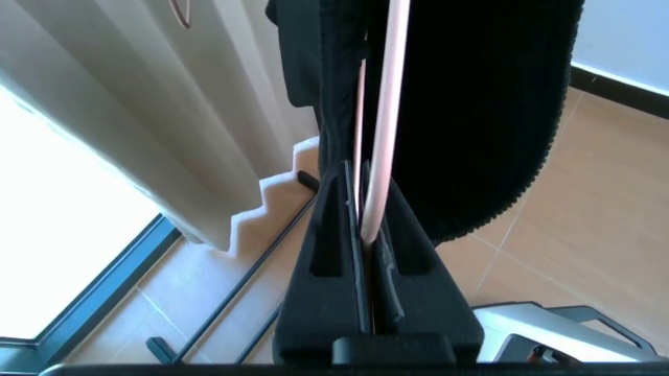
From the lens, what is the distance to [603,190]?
1130mm

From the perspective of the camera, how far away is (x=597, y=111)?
4.206 feet

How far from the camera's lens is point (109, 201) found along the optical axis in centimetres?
105.4

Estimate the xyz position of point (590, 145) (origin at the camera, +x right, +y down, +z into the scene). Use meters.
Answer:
(0.927, -0.154, 1.216)

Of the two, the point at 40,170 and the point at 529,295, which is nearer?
the point at 40,170

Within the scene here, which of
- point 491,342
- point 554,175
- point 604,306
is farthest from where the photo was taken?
point 554,175

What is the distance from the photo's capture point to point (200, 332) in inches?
42.19

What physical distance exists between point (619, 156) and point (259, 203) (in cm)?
127.6

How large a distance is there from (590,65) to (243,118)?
4.176 feet

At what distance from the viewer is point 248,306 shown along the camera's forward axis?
1.10m

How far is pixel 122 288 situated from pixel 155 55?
33.29 inches

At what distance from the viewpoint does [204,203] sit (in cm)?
103.6

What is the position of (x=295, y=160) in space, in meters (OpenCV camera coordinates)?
(-0.148, -0.112, 1.358)

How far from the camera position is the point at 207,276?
3.831 ft

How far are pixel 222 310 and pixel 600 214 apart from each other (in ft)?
4.15

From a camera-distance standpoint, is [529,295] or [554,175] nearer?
[529,295]

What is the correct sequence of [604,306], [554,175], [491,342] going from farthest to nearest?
[554,175], [604,306], [491,342]

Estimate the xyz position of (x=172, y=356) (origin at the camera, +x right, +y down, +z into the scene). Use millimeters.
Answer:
(-488, 516, 1031)

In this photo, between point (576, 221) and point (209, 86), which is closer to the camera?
point (209, 86)

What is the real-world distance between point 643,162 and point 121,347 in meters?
1.84

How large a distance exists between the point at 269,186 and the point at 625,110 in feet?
4.51

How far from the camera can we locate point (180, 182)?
91.6 centimetres

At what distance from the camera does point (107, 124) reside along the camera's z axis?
0.68m
